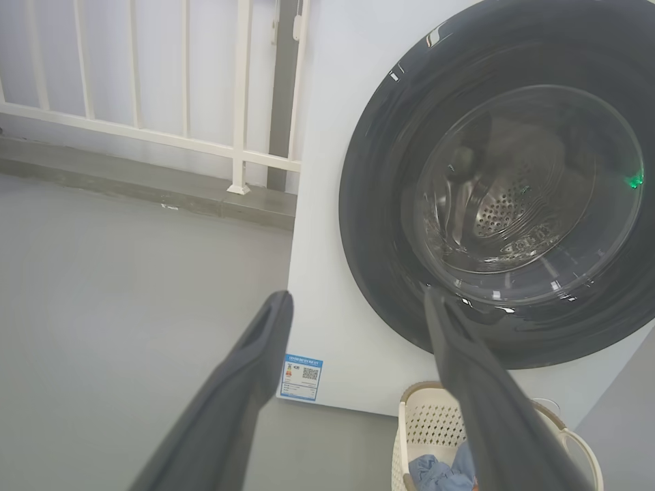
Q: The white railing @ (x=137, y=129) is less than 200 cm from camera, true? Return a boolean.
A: true
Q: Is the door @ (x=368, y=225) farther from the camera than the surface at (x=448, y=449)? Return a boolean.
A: false
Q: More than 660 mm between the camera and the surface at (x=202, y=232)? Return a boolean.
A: true
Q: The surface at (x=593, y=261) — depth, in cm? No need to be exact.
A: about 45 cm
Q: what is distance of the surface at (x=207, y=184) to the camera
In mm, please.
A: about 1462 mm
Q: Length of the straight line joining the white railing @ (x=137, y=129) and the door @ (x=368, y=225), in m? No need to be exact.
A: about 1.31 m
